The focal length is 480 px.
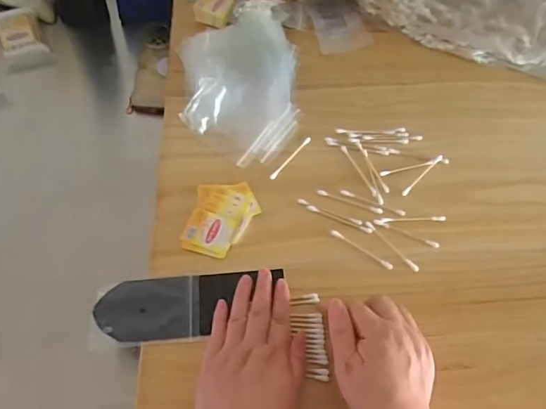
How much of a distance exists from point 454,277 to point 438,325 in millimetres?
57

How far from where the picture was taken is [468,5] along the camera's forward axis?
64.8 centimetres

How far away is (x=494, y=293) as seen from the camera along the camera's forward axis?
1.604 feet

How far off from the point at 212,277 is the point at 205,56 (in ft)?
0.912

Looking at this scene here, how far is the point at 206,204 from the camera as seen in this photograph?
51.9 centimetres

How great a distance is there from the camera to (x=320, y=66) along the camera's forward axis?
62.0 cm

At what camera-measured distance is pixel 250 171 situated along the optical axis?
543 mm

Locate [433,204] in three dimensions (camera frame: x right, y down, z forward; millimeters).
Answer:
(182, 0, 536)

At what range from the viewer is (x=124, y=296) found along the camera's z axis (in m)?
0.467

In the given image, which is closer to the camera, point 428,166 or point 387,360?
point 387,360

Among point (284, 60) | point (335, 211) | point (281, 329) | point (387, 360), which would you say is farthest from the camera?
point (284, 60)

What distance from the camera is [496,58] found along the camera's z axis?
0.638 meters

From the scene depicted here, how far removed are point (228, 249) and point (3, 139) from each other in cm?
32.7

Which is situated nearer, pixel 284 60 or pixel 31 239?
pixel 31 239

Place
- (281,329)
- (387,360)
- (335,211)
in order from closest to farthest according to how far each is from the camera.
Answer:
(387,360) < (281,329) < (335,211)

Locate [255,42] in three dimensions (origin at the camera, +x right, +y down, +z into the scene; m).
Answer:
(-0.021, -0.203, 0.602)

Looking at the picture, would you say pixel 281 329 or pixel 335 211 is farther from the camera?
pixel 335 211

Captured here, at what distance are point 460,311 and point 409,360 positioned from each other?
115mm

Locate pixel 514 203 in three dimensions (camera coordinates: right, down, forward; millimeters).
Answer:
(282, -1, 547)

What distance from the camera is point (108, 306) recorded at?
18.20 inches

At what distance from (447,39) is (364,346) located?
45.1 cm

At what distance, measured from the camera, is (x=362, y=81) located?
24.27 inches

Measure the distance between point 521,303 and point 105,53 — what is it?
693mm
